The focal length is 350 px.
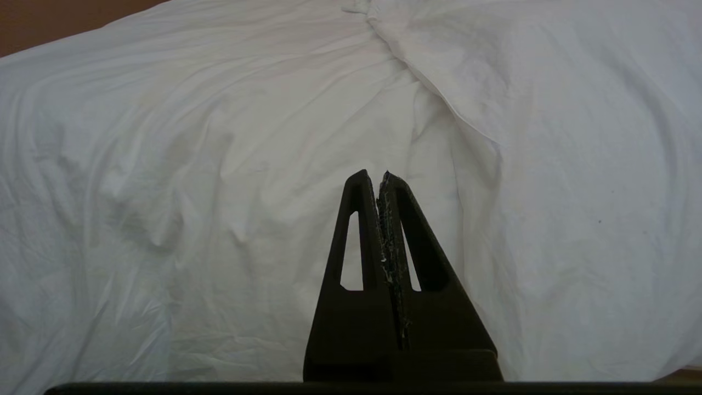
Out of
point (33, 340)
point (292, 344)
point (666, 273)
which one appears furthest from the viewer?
point (33, 340)

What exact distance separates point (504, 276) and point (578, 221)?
0.236ft

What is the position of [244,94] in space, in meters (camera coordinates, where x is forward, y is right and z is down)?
(0.392, -0.121, -0.115)

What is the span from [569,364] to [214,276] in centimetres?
31.4

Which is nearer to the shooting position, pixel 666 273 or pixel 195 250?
pixel 666 273

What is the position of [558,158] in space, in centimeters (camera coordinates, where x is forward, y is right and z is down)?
(28.8, 16.9, -3.2)

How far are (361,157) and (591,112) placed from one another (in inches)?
8.00

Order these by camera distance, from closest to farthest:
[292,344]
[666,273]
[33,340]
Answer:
[666,273], [292,344], [33,340]

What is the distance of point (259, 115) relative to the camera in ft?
1.215

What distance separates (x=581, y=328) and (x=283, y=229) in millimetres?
256

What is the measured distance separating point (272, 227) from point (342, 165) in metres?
0.086

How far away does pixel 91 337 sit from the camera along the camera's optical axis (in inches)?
15.29

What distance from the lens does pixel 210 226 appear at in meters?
0.339

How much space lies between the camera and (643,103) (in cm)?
29.6

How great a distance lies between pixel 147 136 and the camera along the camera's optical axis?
0.380 meters

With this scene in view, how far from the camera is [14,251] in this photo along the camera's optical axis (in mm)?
397

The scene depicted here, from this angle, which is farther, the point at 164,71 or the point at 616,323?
the point at 164,71

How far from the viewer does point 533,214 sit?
0.279 m

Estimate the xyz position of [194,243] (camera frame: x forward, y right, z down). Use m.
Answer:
(0.348, -0.157, 0.046)

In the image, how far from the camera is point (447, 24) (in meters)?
0.511

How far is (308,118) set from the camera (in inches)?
14.34

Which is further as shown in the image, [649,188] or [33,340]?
[33,340]

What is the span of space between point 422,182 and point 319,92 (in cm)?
15.5
